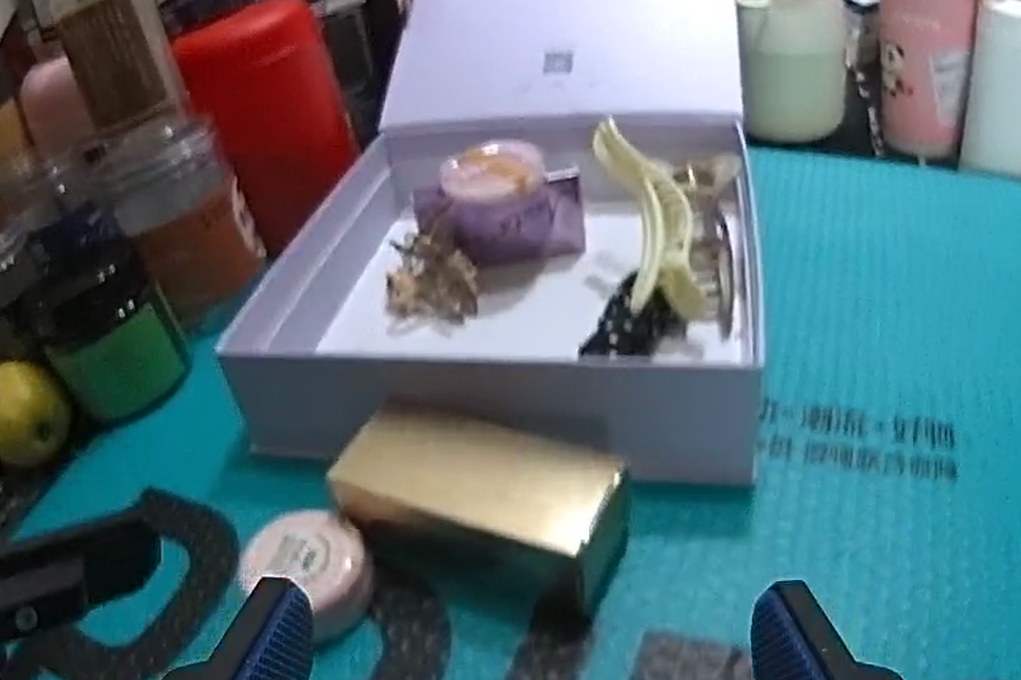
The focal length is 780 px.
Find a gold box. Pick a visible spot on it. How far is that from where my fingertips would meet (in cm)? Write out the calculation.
Where the fingertips would meet: pixel (539, 596), depth: about 12.9 cm
Gold box: pixel (523, 508), depth: about 25.4 cm
Forward = object depth - fingertip depth = 25.4 - 12.9 = 12.5 cm
Right of the fingertips: about -0.4 cm
Down from the fingertips: about 0.5 cm
Total distance = sqrt(forward^2 + right^2 + down^2) = sqrt(12.5^2 + (-0.4)^2 + 0.5^2) = 12.5 cm
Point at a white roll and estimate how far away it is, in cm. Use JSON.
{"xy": [1016, 51], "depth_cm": 40.4}
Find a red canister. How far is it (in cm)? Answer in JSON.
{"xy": [256, 67], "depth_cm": 40.8}
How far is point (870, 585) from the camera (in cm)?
25.3
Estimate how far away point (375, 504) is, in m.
0.270
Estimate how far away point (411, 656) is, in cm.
25.7
